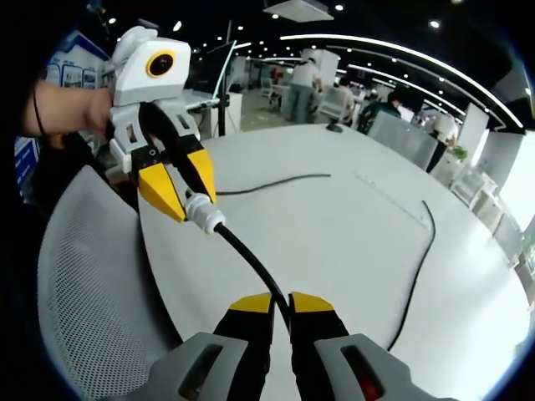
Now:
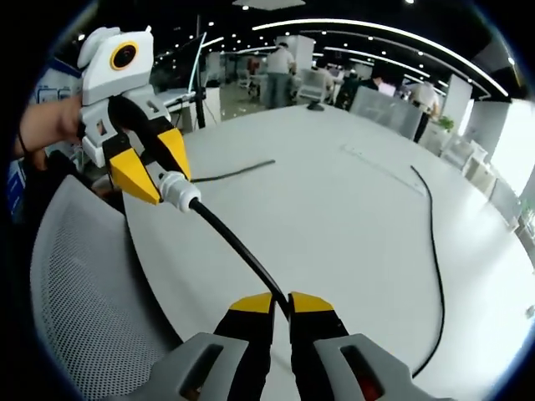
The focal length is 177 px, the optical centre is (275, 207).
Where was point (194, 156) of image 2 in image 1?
[212, 164]
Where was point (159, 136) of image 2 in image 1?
[188, 156]
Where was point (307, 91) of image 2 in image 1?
[327, 108]
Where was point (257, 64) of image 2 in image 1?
[281, 74]
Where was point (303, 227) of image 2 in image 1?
[309, 250]
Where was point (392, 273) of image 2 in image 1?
[386, 302]
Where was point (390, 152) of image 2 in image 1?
[402, 181]
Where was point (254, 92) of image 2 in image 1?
[275, 102]
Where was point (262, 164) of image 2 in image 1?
[279, 182]
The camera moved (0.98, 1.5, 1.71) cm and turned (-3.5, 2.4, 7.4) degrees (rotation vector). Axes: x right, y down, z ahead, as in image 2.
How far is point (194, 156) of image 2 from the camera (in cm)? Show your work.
In image 1: (212, 164)
Lens distortion: too large to triangulate
Depth by eye ≈ 42.6 cm
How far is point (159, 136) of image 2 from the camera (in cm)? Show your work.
In image 1: (188, 156)
Lens distortion: too large to triangulate
Depth by eye ≈ 10.9 cm
